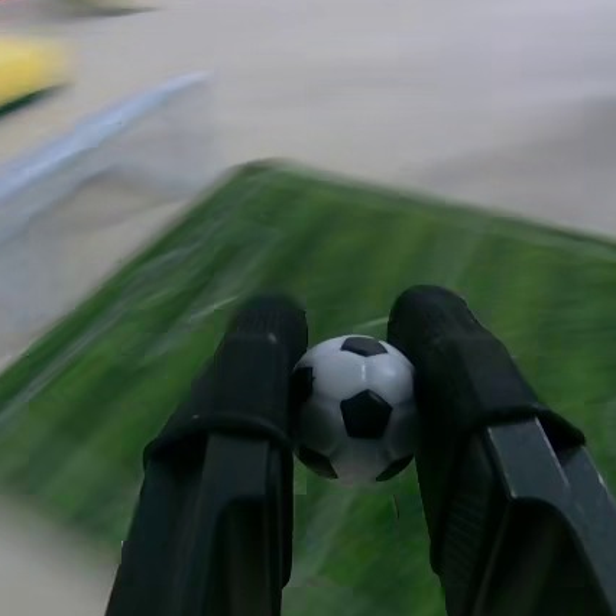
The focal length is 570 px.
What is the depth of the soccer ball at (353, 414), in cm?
8.2
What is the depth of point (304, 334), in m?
0.09
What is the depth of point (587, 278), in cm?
22.8
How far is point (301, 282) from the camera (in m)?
0.23
